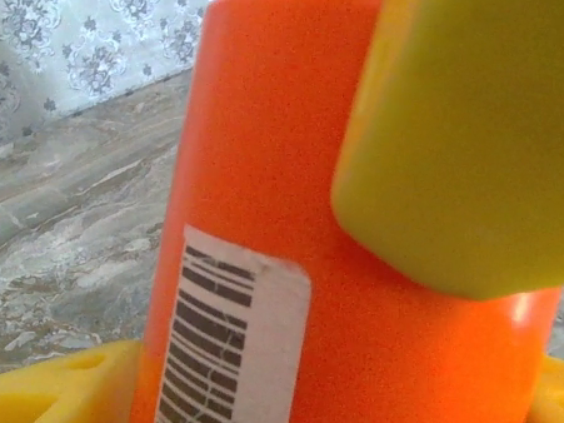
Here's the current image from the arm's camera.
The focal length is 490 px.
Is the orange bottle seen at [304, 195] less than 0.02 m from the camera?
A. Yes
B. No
B
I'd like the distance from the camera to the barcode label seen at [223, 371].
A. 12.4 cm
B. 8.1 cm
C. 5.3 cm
C
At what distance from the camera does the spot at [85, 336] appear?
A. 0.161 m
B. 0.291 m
B
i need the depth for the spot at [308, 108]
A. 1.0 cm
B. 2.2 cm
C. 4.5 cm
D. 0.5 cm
C
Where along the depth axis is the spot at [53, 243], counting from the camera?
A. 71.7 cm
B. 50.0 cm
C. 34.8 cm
C
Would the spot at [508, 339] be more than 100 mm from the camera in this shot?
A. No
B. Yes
A
